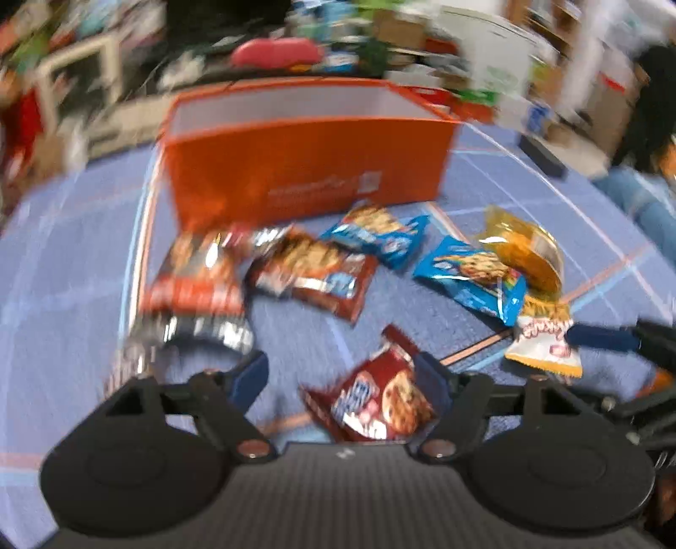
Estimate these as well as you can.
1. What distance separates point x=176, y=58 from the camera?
~103.1 centimetres
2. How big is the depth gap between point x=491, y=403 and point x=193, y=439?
~2.8 centimetres
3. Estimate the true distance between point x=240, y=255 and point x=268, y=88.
~26.2 centimetres
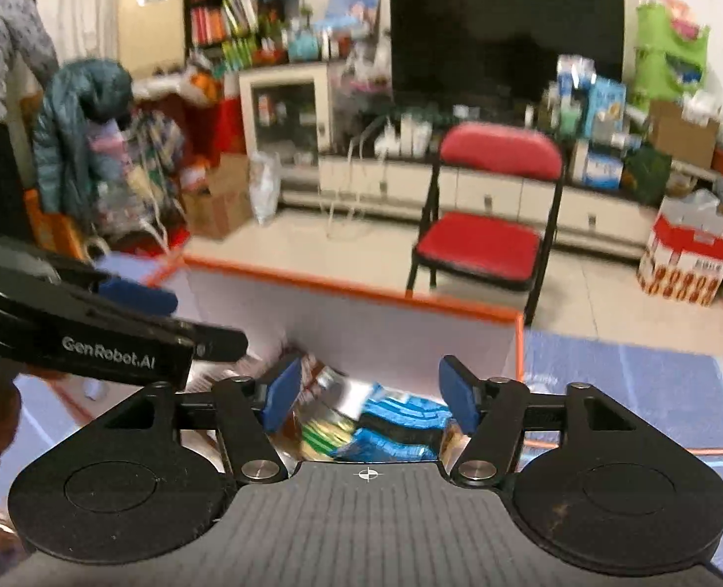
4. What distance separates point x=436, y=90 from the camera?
~141.4 centimetres
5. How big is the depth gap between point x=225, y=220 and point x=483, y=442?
~136.5 centimetres
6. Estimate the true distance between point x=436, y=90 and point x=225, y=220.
~106.2 centimetres
